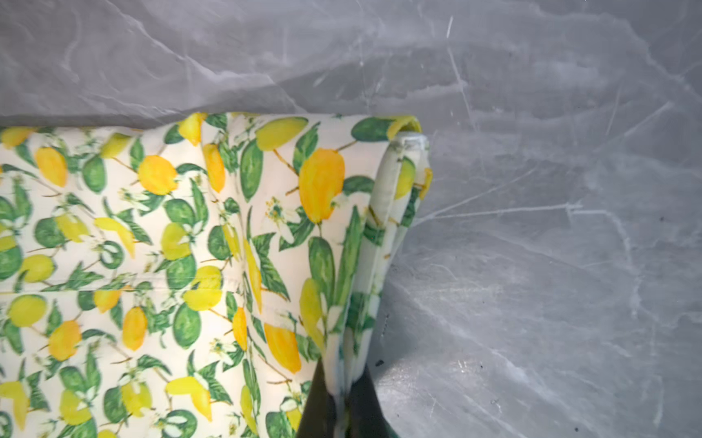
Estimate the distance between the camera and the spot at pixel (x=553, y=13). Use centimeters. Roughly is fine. 17
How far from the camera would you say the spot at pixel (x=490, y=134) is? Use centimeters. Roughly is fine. 17
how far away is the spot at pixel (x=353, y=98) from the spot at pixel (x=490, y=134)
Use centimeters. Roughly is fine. 9
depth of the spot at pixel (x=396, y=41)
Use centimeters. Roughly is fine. 17
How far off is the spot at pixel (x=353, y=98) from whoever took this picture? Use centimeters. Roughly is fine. 18
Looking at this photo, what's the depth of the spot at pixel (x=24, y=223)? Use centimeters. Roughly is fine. 18
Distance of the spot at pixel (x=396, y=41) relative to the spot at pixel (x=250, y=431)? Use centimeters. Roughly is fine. 25
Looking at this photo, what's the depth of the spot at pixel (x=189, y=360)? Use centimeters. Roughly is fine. 18
